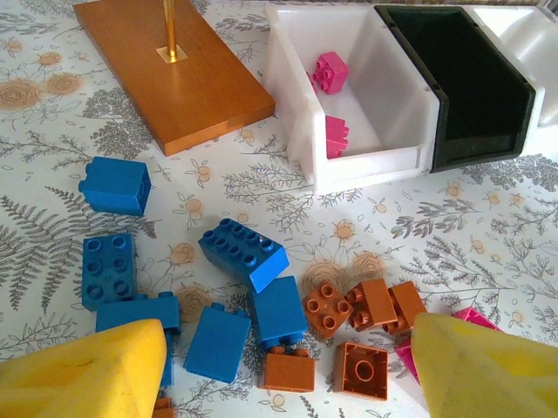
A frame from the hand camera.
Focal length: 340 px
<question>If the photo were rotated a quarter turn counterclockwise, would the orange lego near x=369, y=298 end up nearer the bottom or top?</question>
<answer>Top.</answer>
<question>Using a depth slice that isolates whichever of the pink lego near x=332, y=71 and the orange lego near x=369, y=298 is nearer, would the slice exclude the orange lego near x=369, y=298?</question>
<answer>No.</answer>
